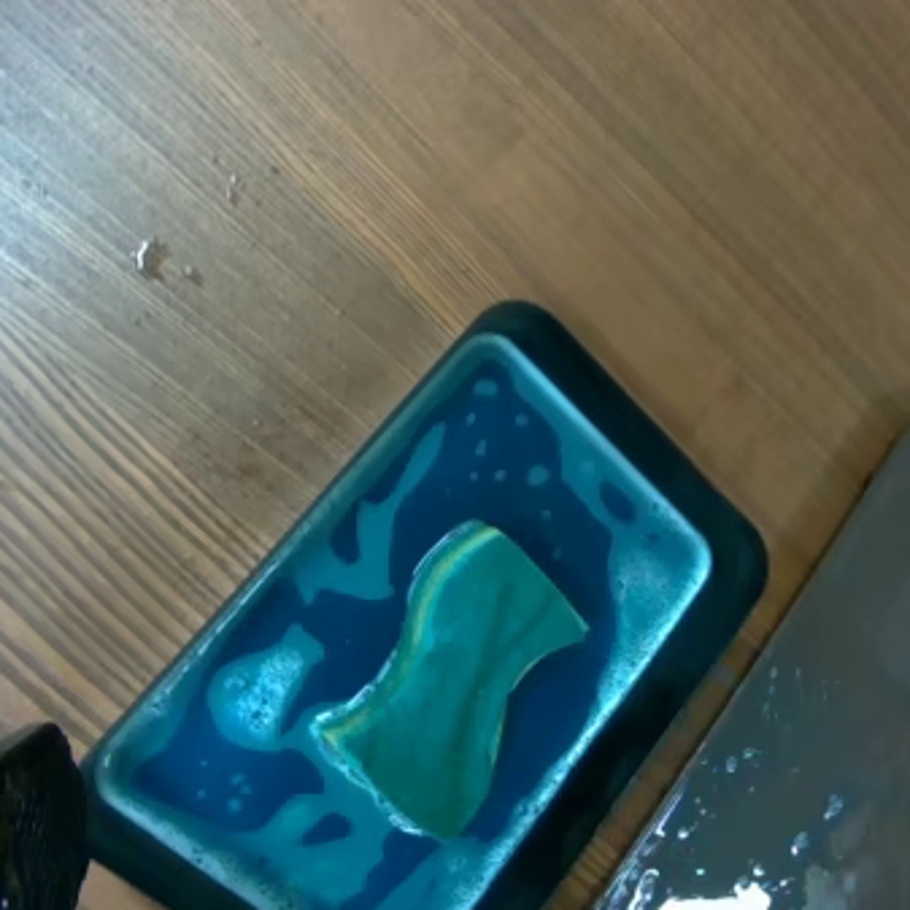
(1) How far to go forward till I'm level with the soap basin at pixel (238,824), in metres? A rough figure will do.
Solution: 0.18 metres
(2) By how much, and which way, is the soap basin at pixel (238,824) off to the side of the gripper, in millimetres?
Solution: left: 114 millimetres
